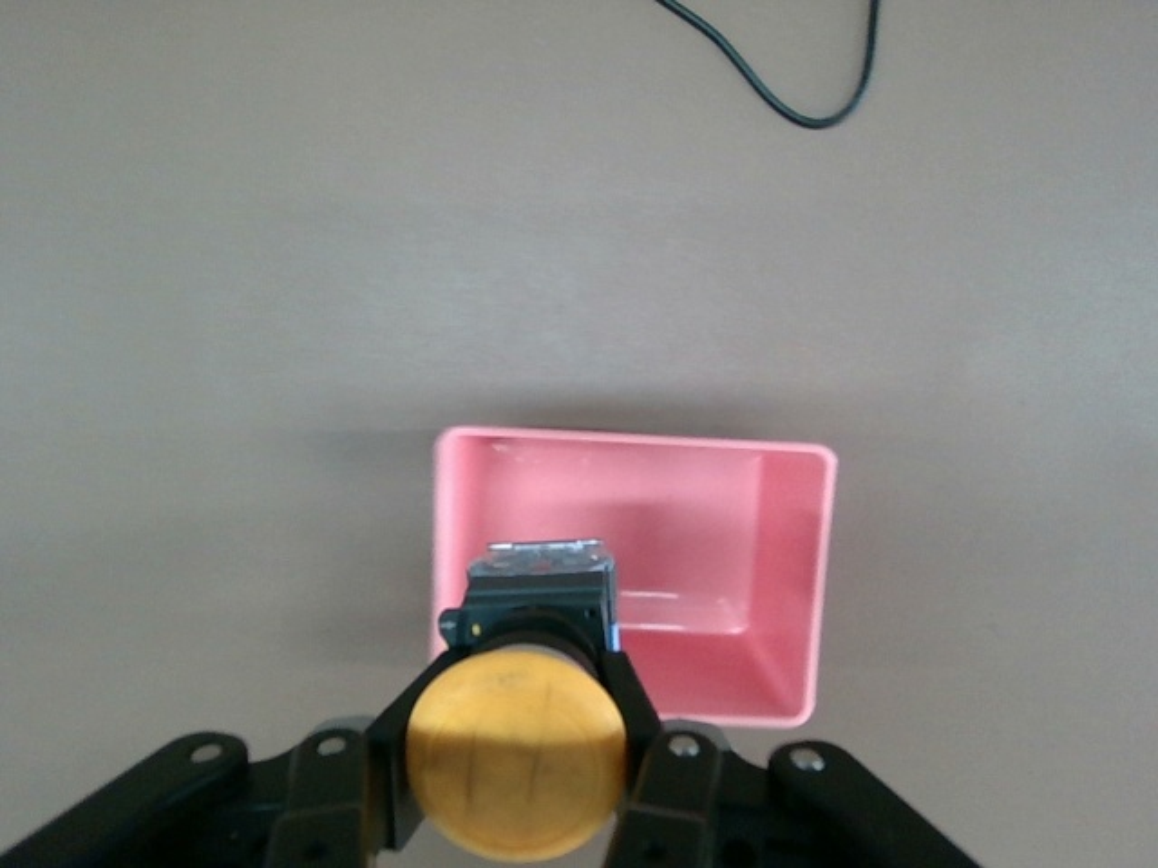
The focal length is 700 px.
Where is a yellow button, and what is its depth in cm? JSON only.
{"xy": [516, 740], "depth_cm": 11.5}
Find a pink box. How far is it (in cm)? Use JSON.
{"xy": [713, 525], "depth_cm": 32.6}
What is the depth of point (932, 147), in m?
0.312
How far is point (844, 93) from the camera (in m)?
0.309
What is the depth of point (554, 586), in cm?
16.1
